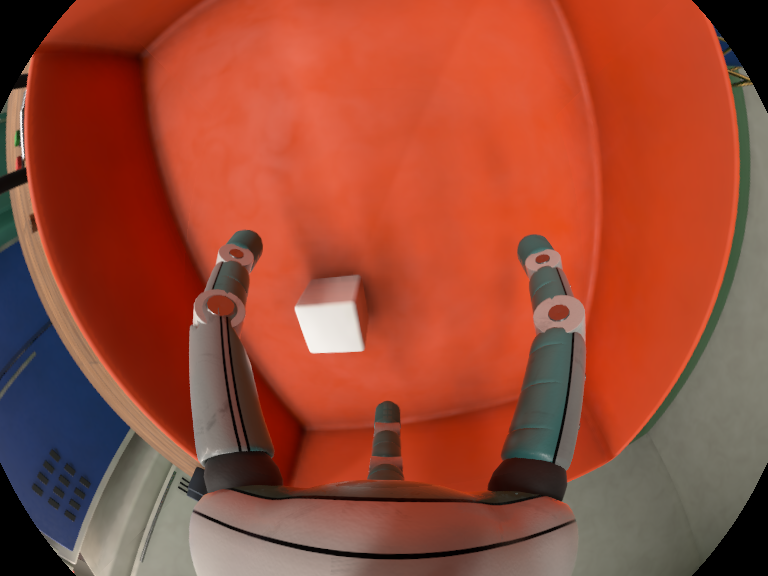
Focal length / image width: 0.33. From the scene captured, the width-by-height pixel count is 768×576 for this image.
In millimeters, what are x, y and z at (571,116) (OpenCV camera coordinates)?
(134, -123, 117)

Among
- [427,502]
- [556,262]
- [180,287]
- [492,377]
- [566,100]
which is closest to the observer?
[427,502]

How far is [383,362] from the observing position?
22.3 centimetres

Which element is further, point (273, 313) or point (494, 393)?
point (494, 393)

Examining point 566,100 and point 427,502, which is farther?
point 566,100

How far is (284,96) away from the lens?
12.2cm

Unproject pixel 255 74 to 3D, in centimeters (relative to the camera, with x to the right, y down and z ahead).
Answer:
(-8.6, -14.3, 11.2)

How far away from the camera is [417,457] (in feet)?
0.73

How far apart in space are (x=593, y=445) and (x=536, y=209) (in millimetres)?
239

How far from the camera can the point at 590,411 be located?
18.8 centimetres

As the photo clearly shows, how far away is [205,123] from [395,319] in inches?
8.46

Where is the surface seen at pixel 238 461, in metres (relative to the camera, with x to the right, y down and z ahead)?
(-0.030, 0.036, 0.038)

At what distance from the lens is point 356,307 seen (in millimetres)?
151

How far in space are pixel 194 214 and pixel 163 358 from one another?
0.374 feet

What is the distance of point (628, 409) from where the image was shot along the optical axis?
0.414 feet

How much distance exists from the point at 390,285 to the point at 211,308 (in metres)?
0.13

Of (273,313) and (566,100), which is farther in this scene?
(273,313)

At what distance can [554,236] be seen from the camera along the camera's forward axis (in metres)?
0.16

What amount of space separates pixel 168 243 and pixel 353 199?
0.511 ft

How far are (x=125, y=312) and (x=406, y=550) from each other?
19.3 centimetres

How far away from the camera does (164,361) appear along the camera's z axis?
0.424 ft

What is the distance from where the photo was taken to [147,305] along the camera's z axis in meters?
0.12

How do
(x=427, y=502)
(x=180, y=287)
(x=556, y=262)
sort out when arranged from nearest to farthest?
1. (x=427, y=502)
2. (x=556, y=262)
3. (x=180, y=287)
